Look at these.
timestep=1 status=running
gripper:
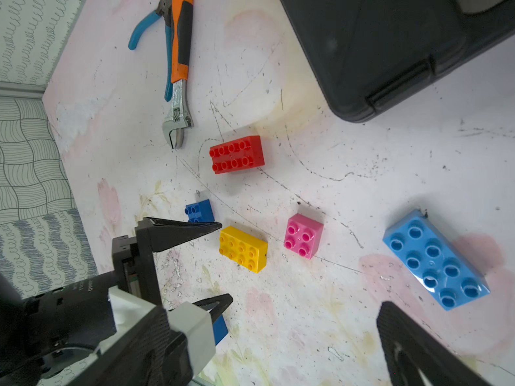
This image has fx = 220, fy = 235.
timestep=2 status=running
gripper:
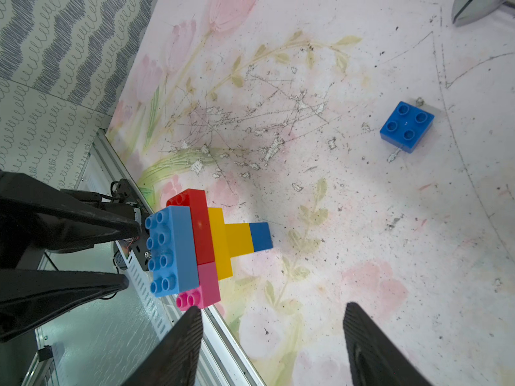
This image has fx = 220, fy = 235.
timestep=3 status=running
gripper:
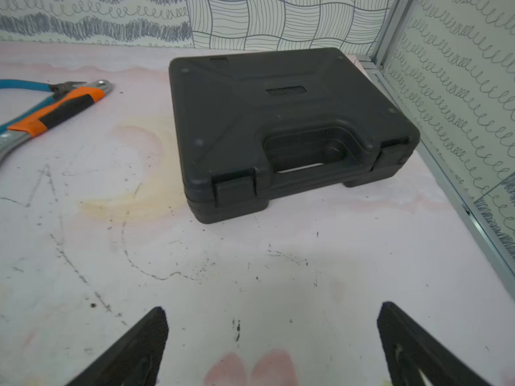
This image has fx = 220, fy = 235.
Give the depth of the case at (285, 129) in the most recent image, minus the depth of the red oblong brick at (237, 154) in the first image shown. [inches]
-1.8
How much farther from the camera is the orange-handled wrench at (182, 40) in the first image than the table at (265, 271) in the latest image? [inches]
2.9
